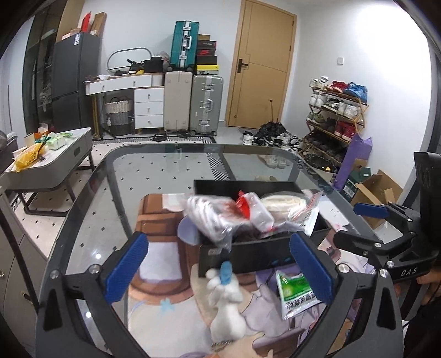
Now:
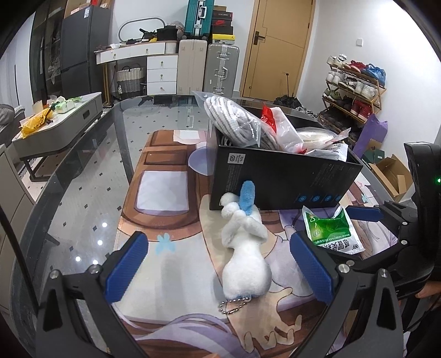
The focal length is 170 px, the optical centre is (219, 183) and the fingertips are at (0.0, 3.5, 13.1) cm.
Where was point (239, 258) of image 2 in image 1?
[221, 317]
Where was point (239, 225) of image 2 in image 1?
[220, 295]
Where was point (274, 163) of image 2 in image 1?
[246, 249]
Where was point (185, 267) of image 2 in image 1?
[183, 322]
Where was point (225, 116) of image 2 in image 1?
[203, 223]
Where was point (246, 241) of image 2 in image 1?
[226, 305]
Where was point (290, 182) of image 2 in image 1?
[261, 256]
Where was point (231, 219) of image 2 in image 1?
[214, 291]
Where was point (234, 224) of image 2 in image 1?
[217, 294]
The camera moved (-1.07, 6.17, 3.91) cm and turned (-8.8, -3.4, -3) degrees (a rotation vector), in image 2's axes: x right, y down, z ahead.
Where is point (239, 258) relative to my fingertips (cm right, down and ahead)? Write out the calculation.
In image 1: (221, 317)
Lens distortion: too large to triangulate
Depth by eye ≈ 11.3 cm
Right of the camera ≈ 1.4 cm
Down from the camera ≈ 5.5 cm
Offset = (right, down, depth) - fingertips = (1.4, 5.5, 11.3) - (0.0, 3.5, 13.1) = (1.4, 2.0, -1.8) cm
Is that point where the fingertips would close? maybe
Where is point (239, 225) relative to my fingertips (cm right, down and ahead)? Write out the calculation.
In image 1: (220, 295)
Lens distortion: too large to triangulate
Depth by eye ≈ 12.8 cm
Right of the camera = (x - centre x) * depth / focal length = (239 - 219) * 12.8 / 170 = 1.5 cm
Down from the camera = (y - centre y) * depth / focal length = (225 - 183) * 12.8 / 170 = 3.2 cm
Offset = (right, down, depth) - fingertips = (1.5, 3.2, 12.8) - (0.0, 3.5, 13.1) = (1.5, -0.3, -0.3) cm
Is that point where the fingertips would close? yes
